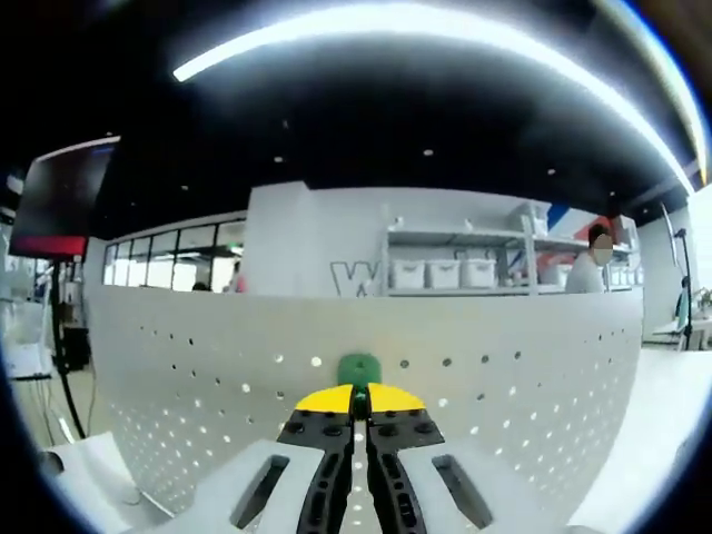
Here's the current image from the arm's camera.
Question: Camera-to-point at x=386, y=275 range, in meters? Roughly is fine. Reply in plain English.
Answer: The depth is 2.0 m.

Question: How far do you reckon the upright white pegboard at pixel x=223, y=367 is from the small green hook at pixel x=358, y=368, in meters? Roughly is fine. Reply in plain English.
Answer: Estimated: 0.1 m.

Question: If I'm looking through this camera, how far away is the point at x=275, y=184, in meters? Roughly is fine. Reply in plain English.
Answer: 2.8 m.

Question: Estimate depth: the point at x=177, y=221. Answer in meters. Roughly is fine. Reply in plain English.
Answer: About 3.4 m from the camera.

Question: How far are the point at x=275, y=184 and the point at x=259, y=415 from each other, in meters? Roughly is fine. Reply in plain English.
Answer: Straight line: 3.1 m.

